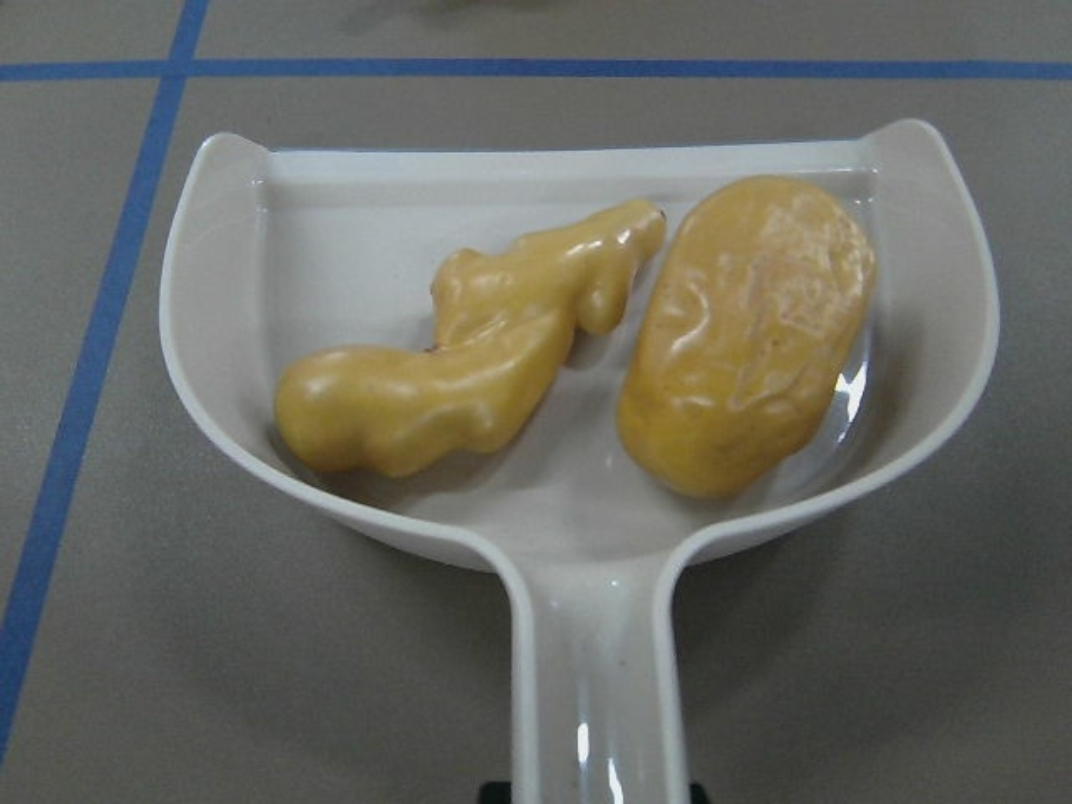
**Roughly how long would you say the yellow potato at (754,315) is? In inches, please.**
3.5

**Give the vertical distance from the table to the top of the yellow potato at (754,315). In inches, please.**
2.4

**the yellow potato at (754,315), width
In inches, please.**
1.9

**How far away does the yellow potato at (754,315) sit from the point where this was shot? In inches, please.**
7.6

